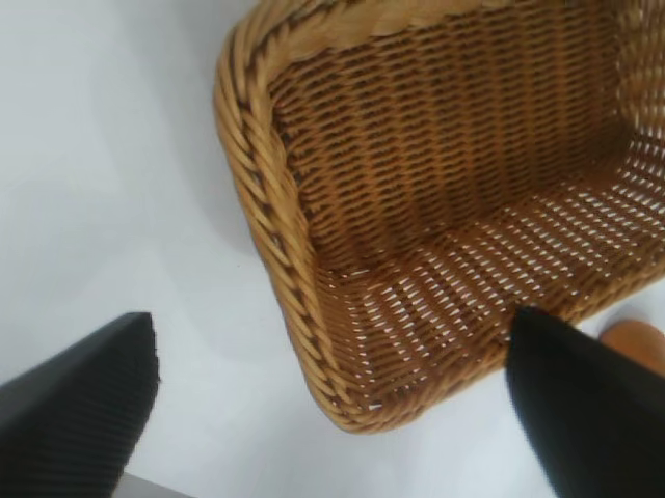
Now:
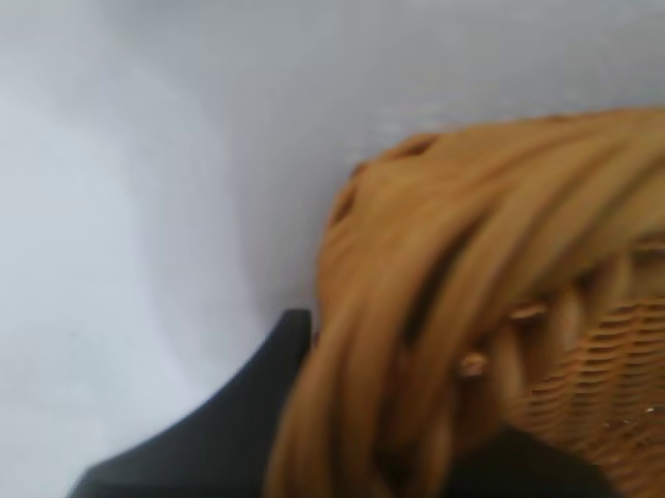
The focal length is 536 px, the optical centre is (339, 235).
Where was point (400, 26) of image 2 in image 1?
out of view
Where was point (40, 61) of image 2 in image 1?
[131, 24]
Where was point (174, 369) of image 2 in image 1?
[217, 214]
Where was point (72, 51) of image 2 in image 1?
[147, 17]
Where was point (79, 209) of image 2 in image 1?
[156, 110]
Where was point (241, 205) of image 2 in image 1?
hidden
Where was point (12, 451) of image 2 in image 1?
[128, 276]
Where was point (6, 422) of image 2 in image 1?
[123, 255]
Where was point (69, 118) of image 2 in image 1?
[148, 55]
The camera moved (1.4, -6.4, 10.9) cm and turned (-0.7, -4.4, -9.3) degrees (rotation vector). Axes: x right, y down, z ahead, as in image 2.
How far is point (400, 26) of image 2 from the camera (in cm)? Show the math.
Same point in image 1: out of view, so can't triangulate
Depth ≈ 14.0 cm
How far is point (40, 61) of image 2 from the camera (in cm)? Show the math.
Same point in image 1: (131, 24)
Lens distortion: small
Without the rotation = (131, 24) rotated by (0.7, 4.4, 9.3) degrees = (212, -5)
Disparity in x = 212 − 40 = 172 px
Pixels from centre = 212 − 339 = -127 px
Depth = (focal length × move right − pixels from centre × move ahead) / disparity = (536 × 1.4 − (-127) × 10.9) / 172 = (750.4 − (-1384.3)) / 172 = 2134.7 / 172 = 12.4 cm
